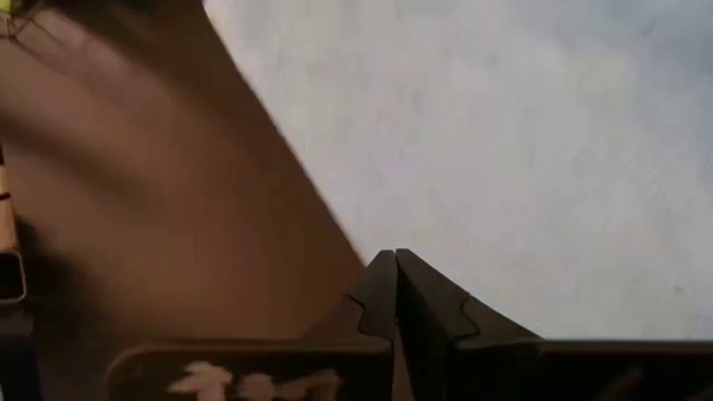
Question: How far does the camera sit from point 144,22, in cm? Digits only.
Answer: 27.0

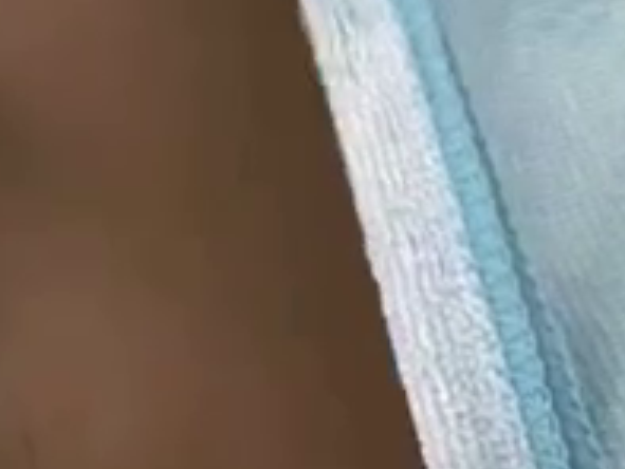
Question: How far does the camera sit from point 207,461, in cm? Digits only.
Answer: 25.3

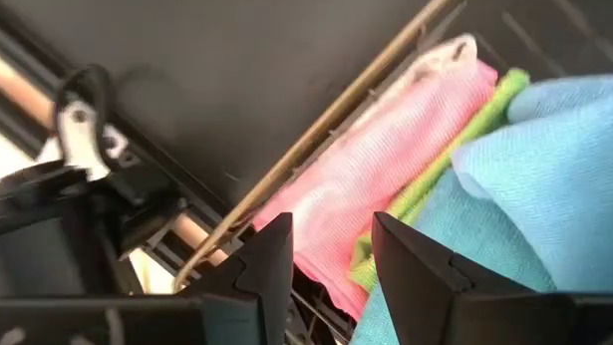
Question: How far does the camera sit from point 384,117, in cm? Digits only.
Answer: 18.8

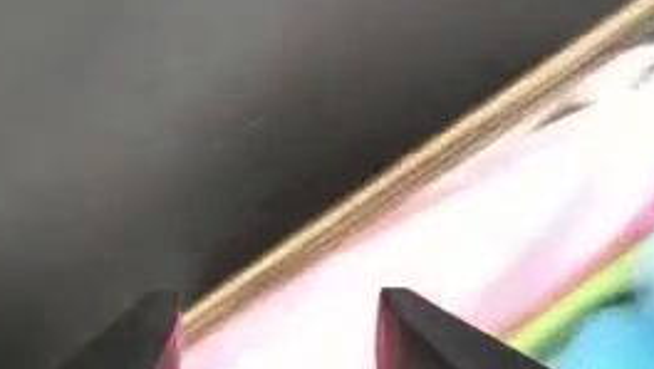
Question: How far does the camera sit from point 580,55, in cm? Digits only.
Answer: 25.3

